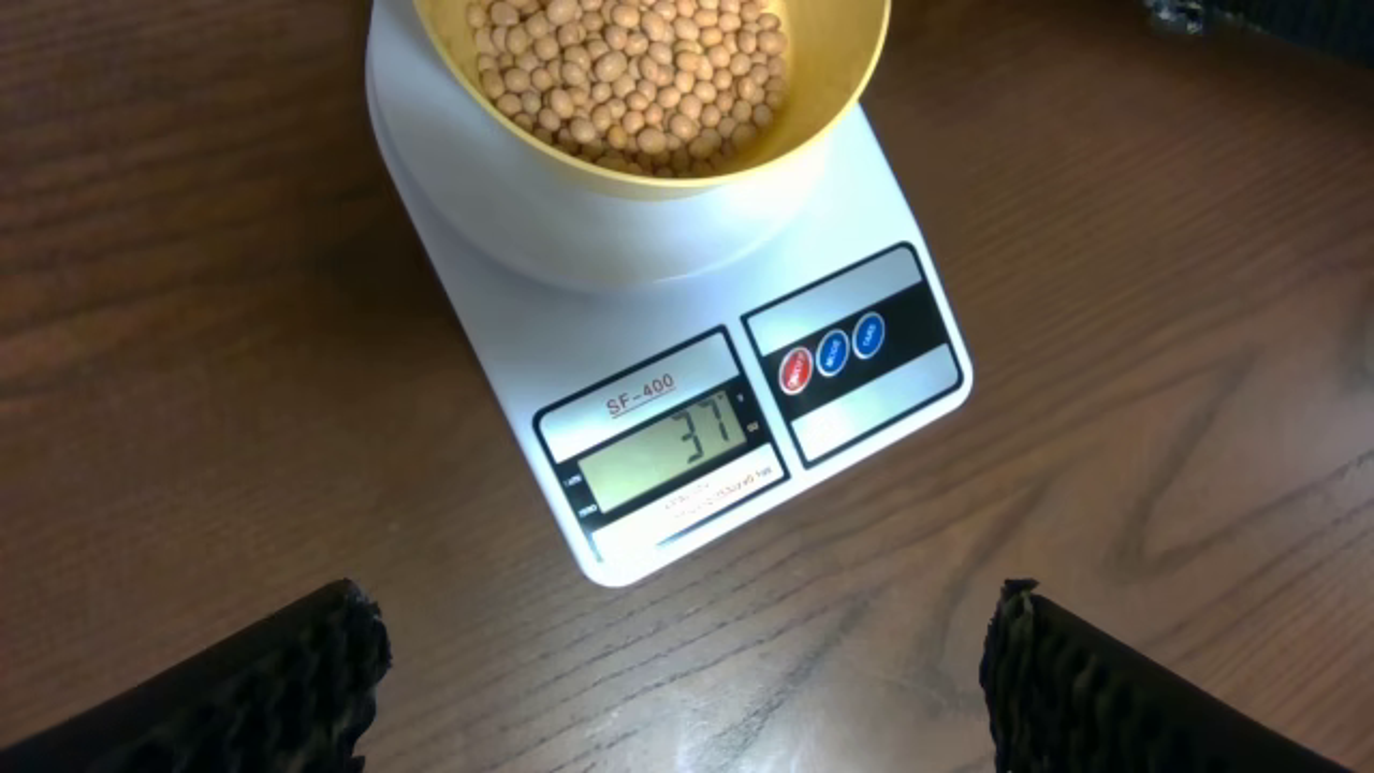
**Could you estimate how far the bowl at column 842, row 63 is from the camera in centimetres?**
It's roughly 18.8 cm from the lens.

**How wide is the display at column 694, row 432 from the gripper's point of view in centimetres?**
Somewhere near 1.8 cm.

**What is the true 3D distance from the display at column 694, row 432 to the white scale at column 703, row 378 in centimetres?**
My estimate is 1.8 cm.

**Length of the display at column 694, row 432 in centimetres?**
Roughly 5.1 cm at its longest.

